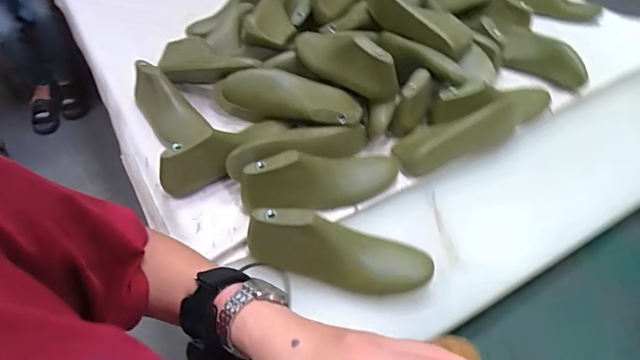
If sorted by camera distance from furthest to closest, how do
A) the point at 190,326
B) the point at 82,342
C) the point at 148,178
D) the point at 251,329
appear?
the point at 148,178, the point at 190,326, the point at 251,329, the point at 82,342

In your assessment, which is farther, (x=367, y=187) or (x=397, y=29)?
(x=397, y=29)

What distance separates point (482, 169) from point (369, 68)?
274 millimetres

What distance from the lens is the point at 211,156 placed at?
69.9 centimetres

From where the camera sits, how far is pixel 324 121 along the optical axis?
0.775 metres

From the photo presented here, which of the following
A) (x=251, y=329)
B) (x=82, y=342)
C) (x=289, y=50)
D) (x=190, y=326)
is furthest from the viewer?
(x=289, y=50)

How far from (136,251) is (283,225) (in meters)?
0.272

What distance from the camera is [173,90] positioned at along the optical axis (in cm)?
84.6

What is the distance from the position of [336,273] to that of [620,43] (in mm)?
1062

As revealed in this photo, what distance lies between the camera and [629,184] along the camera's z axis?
85.4 centimetres

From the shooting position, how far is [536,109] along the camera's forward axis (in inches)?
33.80

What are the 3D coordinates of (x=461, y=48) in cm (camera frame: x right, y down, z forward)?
(28.8, -26.9, 88.2)

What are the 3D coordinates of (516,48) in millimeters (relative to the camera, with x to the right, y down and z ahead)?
(445, -298, 982)

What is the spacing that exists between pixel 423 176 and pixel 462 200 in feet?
0.260

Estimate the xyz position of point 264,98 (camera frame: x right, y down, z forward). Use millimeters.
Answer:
(-107, -158, 830)

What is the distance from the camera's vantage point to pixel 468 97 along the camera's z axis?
81.4 centimetres

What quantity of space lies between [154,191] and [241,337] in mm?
525

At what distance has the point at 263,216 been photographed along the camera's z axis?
600 mm

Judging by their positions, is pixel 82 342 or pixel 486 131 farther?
pixel 486 131

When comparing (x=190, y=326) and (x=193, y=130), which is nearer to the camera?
(x=190, y=326)

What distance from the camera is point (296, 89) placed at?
830mm

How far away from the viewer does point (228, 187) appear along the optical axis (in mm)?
747

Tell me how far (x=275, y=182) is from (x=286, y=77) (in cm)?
23.3
